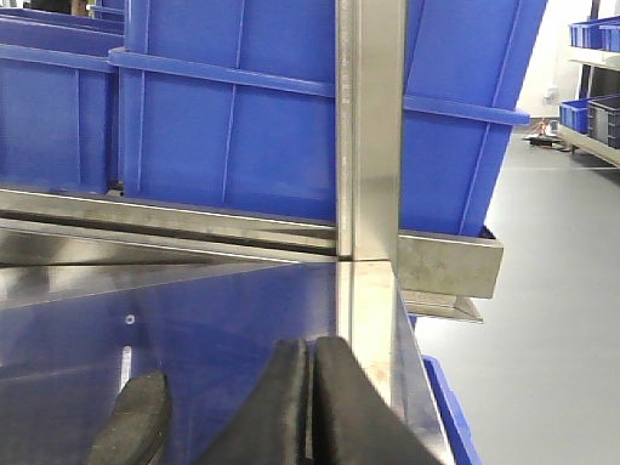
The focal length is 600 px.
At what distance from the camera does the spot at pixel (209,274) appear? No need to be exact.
The spot at pixel (209,274) sits about 0.60 meters away.

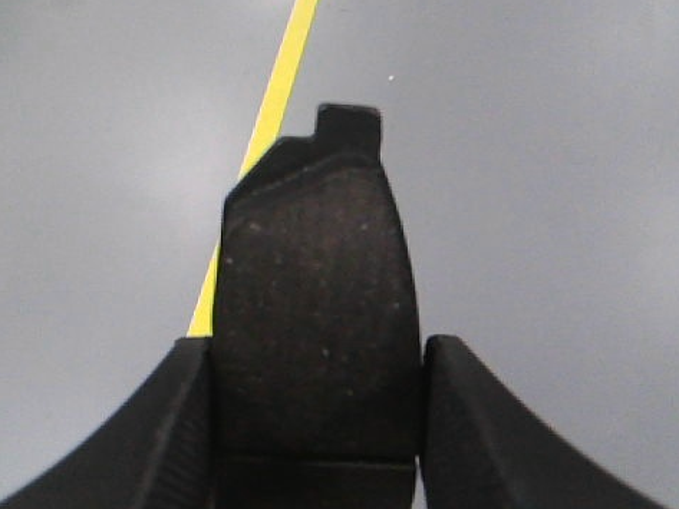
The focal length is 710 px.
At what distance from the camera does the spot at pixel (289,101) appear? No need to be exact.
The spot at pixel (289,101) sits about 1.52 meters away.

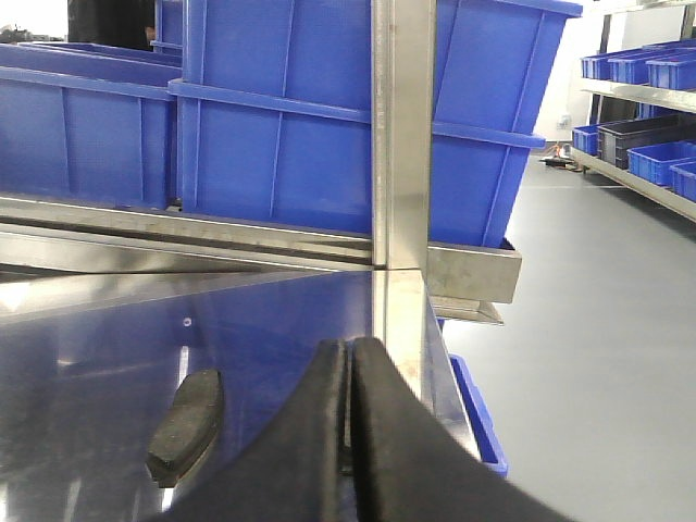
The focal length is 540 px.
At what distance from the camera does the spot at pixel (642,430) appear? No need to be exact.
The spot at pixel (642,430) sits about 1.74 meters away.

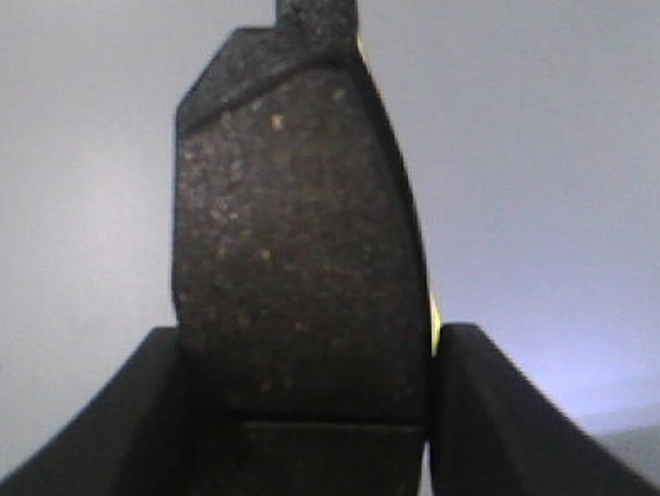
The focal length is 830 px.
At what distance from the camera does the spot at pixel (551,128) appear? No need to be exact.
The spot at pixel (551,128) sits about 1.20 meters away.

